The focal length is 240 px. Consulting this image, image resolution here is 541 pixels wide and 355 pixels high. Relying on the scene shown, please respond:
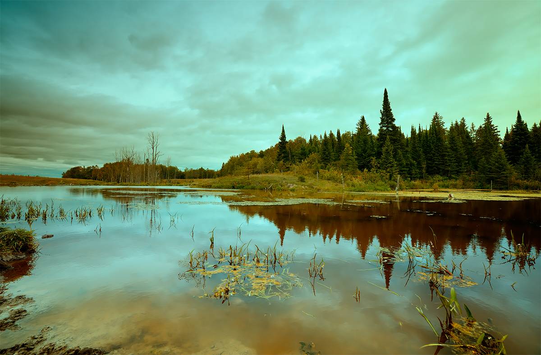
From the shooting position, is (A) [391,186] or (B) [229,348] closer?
(B) [229,348]

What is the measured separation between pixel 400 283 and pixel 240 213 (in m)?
10.9

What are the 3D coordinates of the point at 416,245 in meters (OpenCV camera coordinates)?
(5.05, 2.34, 8.21)

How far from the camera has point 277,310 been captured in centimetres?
409

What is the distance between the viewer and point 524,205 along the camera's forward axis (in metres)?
19.1

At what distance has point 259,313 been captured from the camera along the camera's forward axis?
13.0 feet

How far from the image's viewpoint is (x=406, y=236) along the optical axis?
9469mm

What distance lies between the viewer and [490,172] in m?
41.2

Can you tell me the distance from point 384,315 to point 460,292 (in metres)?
2.17

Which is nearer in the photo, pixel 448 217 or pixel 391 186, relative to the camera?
pixel 448 217

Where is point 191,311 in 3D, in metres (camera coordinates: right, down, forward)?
(-1.31, 2.24, 3.97)

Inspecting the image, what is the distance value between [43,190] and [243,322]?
48015 mm

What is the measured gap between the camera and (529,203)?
20.3 metres

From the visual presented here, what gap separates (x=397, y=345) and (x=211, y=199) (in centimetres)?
2273

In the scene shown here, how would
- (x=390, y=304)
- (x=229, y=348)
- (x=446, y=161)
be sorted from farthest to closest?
(x=446, y=161) > (x=390, y=304) > (x=229, y=348)

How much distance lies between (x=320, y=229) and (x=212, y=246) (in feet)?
16.9

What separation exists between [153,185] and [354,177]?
51765 millimetres

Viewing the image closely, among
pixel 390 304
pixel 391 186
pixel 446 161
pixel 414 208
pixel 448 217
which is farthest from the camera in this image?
pixel 446 161

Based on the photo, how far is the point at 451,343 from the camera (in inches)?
132

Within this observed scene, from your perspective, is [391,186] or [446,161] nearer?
[391,186]

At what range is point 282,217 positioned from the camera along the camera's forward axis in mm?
13938

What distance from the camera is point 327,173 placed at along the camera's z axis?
47.3 metres

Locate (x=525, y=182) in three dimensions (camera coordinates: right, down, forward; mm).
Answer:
(37800, 735, 35250)
